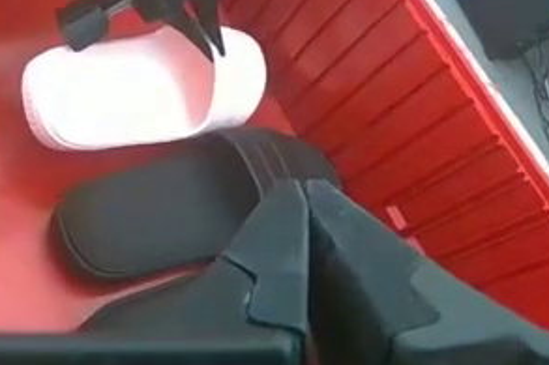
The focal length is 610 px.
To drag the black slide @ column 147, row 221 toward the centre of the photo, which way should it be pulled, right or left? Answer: right
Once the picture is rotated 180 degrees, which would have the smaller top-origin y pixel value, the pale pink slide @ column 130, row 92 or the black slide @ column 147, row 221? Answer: the black slide
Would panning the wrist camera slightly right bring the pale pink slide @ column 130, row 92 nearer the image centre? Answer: no
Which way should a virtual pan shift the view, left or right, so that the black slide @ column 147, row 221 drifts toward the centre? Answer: left
